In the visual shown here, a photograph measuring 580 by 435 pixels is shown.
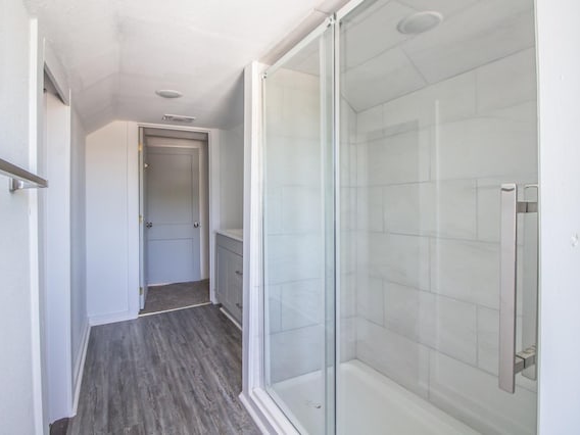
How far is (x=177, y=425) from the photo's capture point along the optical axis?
6.18ft

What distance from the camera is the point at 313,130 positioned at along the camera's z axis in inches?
70.4

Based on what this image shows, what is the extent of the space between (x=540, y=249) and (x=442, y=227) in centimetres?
129

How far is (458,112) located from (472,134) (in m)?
0.14

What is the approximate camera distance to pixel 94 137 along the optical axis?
337 centimetres

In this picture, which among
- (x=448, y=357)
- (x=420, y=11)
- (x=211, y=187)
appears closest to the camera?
(x=420, y=11)

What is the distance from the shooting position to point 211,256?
399 centimetres

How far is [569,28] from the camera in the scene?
1.65 ft

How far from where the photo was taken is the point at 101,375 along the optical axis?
7.95 feet

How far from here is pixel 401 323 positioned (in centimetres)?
200

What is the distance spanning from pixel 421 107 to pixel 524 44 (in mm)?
571

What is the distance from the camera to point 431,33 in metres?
1.56

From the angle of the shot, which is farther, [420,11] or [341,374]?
[341,374]

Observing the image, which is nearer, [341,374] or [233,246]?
[341,374]

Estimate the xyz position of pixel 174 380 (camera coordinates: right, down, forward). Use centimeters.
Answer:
(-85, 119, 236)

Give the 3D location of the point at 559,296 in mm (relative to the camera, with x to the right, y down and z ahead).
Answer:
(436, 128, 516)

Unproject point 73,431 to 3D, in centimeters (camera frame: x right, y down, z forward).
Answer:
(-122, 121, 182)

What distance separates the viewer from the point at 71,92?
2.02m

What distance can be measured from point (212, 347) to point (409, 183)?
7.15 ft

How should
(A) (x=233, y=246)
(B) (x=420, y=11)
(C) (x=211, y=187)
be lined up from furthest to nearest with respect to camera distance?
(C) (x=211, y=187)
(A) (x=233, y=246)
(B) (x=420, y=11)

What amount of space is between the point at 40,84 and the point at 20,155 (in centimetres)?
37

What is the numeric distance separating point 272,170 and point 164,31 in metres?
0.90

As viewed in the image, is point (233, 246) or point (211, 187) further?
point (211, 187)
